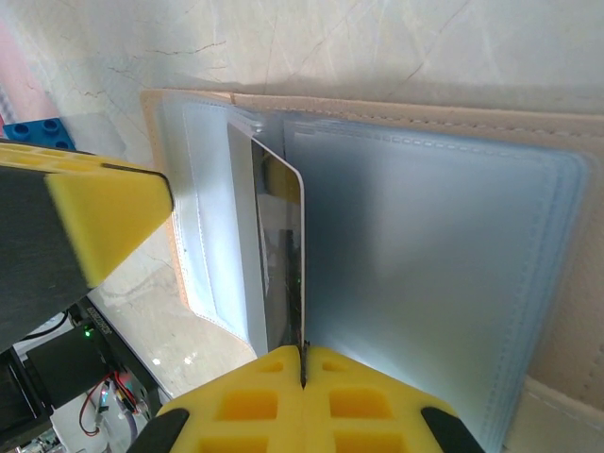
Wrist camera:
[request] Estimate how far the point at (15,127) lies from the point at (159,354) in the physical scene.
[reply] roughly 18.1cm
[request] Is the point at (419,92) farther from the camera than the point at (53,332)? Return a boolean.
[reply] false
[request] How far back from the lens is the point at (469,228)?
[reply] roughly 7.8cm
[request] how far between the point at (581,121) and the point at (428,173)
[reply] roughly 2.8cm
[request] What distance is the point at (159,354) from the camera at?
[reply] roughly 28.3cm
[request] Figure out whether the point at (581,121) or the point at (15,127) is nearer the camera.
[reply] the point at (581,121)
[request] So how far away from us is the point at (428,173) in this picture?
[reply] roughly 8.0cm
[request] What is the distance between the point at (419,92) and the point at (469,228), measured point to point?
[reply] roughly 3.0cm
